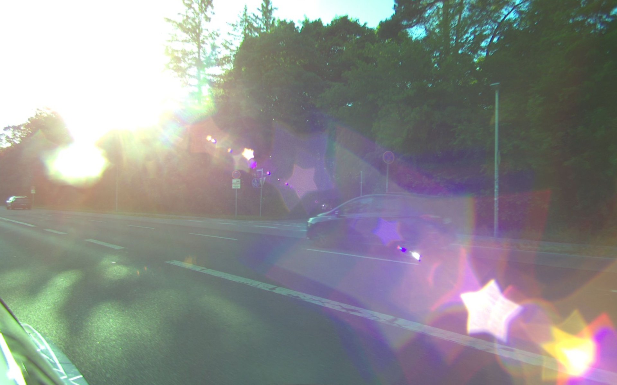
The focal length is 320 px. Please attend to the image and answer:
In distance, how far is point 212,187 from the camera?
27.5 meters

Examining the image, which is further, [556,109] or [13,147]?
[13,147]

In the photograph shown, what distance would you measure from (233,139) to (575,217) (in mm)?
20065

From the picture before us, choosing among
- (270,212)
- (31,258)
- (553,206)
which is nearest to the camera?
(31,258)

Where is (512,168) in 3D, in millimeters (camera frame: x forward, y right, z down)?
(12325, 8026, -870)

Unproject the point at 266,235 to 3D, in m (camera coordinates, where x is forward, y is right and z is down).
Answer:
(12.03, -1.40, 1.61)

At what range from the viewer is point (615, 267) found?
20.6 ft

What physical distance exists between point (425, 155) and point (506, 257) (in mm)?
10792

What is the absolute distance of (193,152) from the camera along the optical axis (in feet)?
95.5

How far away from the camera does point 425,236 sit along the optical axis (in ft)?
22.6

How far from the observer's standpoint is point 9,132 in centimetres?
7011

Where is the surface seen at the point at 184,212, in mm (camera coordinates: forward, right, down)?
(29103, -10777, 1888)

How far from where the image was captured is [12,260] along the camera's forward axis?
7754 millimetres

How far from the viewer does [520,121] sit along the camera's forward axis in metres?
14.0

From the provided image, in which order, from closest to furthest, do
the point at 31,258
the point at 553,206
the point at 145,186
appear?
the point at 31,258 → the point at 553,206 → the point at 145,186

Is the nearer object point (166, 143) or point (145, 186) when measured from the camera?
point (166, 143)

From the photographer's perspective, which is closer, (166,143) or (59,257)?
(59,257)

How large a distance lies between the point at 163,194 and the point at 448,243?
2817 cm

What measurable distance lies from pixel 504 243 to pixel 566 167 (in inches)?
369

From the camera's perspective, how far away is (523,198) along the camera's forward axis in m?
12.6

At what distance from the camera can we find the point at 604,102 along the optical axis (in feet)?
42.8

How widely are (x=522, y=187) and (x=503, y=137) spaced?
3.21 m

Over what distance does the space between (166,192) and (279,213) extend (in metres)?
12.5
